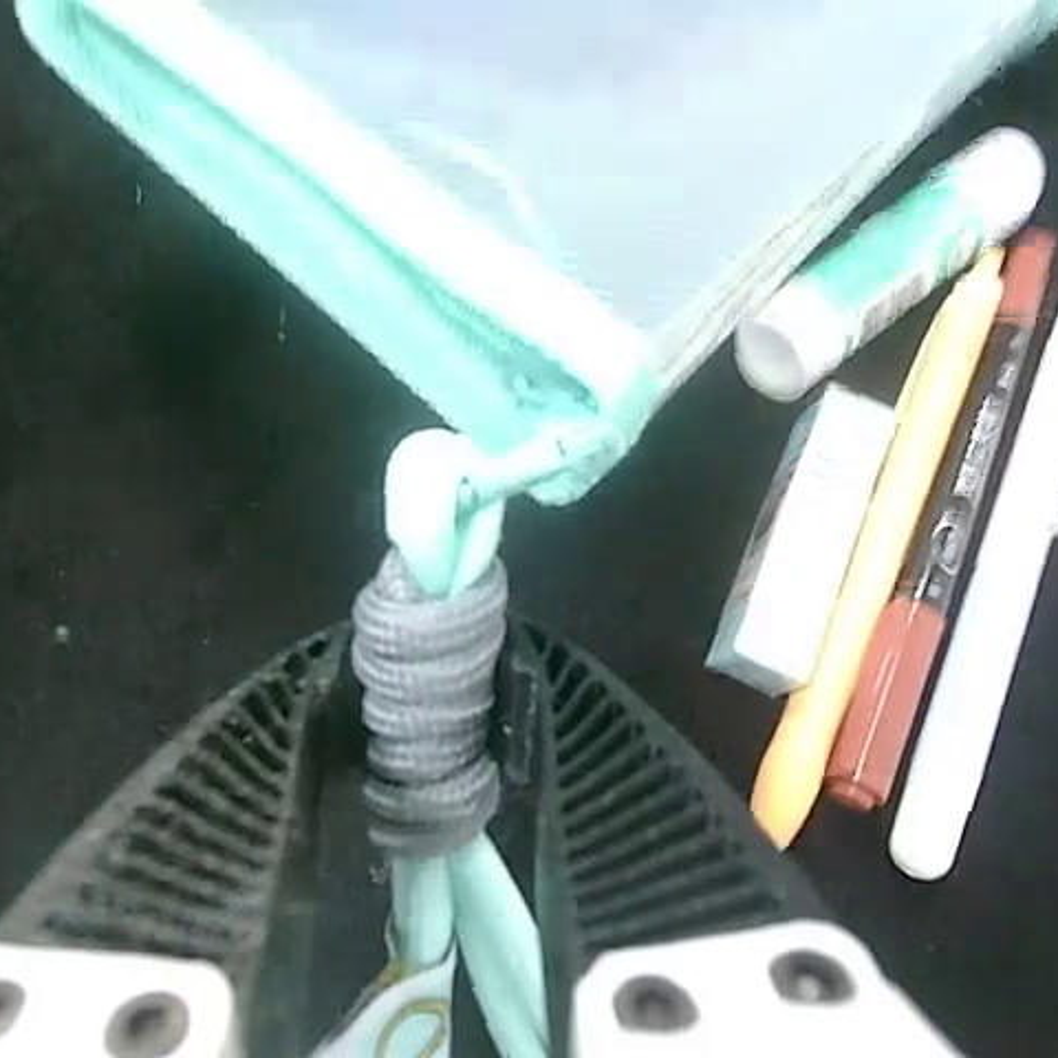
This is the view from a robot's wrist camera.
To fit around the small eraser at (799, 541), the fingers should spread 2 cm.
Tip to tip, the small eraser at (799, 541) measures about 6 cm.
